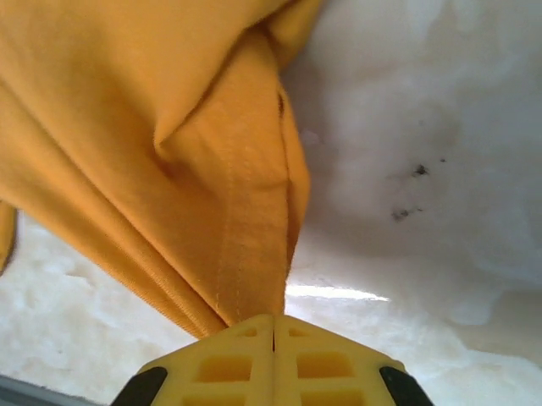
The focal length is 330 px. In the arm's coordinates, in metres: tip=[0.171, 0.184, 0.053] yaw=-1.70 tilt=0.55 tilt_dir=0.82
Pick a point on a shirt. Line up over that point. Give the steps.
Shirt: at (169, 152)
Where the gripper would land: (321, 282)
Error right in the image: about -0.051 m
Error up in the image: about 0.051 m
Image right, in the arm's axes = (cos(yaw), sin(yaw)) = (cos(-1.70), sin(-1.70)) = (-0.129, -0.992)
Image up, in the arm's axes = (-sin(yaw), cos(yaw)) = (0.992, -0.129)
Move = error right * image right + error up * image up = -0.051 * (-0.129, -0.992) + 0.051 * (0.992, -0.129) = (0.057, 0.044) m
Target = tip + move = (0.171, 0.184) + (0.057, 0.044) = (0.228, 0.228) m
Distance to move = sqrt(0.057^2 + 0.044^2) = 0.072 m
Lined up already (within 0.02 m)? 0.072 >= 0.02, so no
